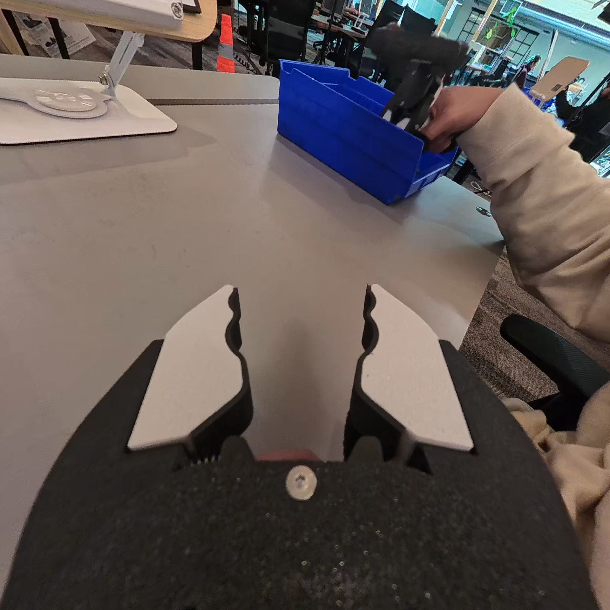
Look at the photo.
**Question:** Find the depth of the spot at pixel (447, 424). (in cm) Answer in a sentence.
**Answer:** The camera sees the spot at pixel (447, 424) at a depth of 6.3 centimetres.

**Question:** Find the depth of the grey table near (165, 247). (in cm) Answer in a sentence.
**Answer:** The camera sees the grey table near (165, 247) at a depth of 24.4 centimetres.

**Question:** Find the depth of the spot at pixel (447, 29). (in cm) Answer in a sentence.
**Answer:** The camera sees the spot at pixel (447, 29) at a depth of 484.4 centimetres.

**Question:** Find the depth of the black chair near (554, 356). (in cm) Answer in a sentence.
**Answer:** The camera sees the black chair near (554, 356) at a depth of 37.4 centimetres.

**Question:** Find the depth of the orange cone near (226, 43). (in cm) Answer in a sentence.
**Answer:** The camera sees the orange cone near (226, 43) at a depth of 141.2 centimetres.

**Question:** Find the depth of the blue box near (346, 138). (in cm) Answer in a sentence.
**Answer:** The camera sees the blue box near (346, 138) at a depth of 40.7 centimetres.

